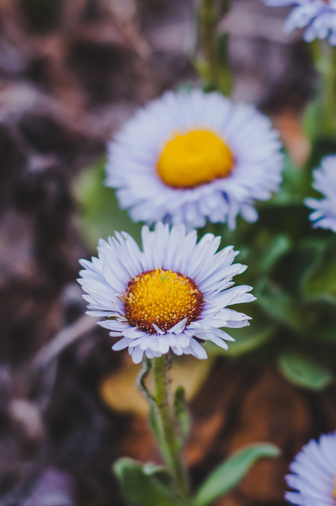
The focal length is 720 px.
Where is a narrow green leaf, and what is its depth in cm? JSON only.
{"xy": [181, 411], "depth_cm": 17.4}
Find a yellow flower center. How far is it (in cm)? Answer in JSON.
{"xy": [161, 299], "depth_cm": 15.5}
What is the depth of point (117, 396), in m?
0.240
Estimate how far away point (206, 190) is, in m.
0.202
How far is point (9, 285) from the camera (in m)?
0.249
